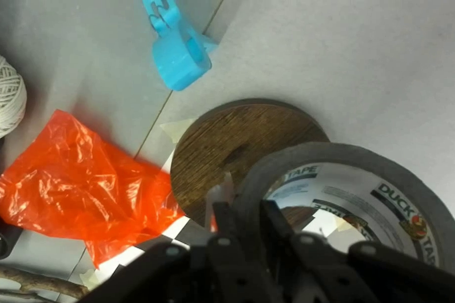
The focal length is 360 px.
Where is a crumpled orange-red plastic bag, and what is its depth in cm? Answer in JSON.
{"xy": [80, 183], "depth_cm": 38.9}
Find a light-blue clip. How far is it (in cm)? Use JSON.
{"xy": [178, 56], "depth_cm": 21.5}
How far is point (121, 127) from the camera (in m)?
0.37
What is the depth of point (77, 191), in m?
0.40
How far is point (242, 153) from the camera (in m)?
0.37
